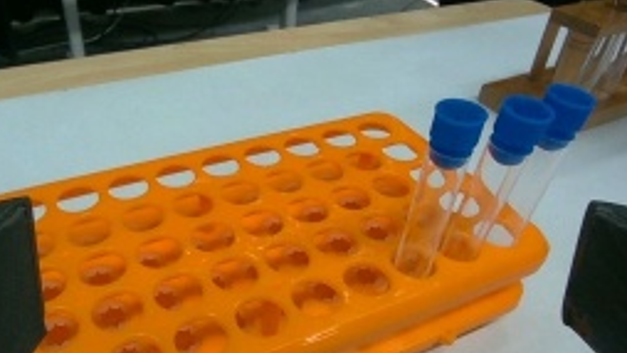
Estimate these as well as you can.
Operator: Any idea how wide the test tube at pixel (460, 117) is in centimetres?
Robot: 1.4
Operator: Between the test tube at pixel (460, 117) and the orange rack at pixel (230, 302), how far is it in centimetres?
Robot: 9.9
